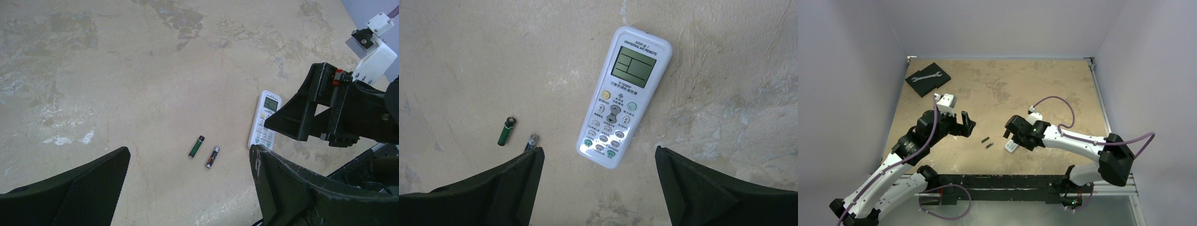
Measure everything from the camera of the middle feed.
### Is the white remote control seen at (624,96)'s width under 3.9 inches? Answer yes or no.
yes

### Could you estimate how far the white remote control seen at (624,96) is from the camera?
It's 0.178 metres away.

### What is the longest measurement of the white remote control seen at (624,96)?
It measures roughly 0.129 metres.

